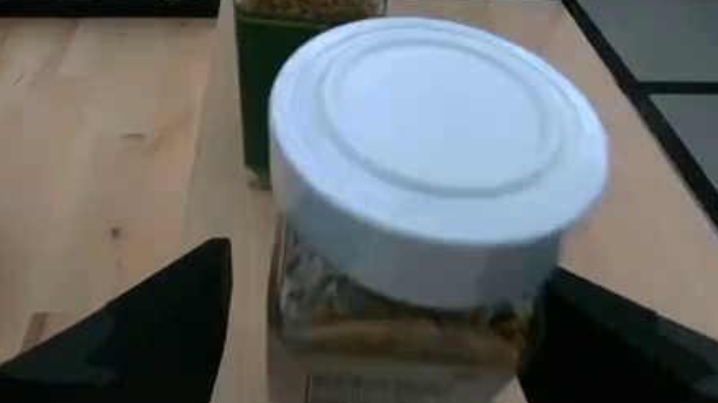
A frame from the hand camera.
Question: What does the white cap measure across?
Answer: Close to 4.2 cm.

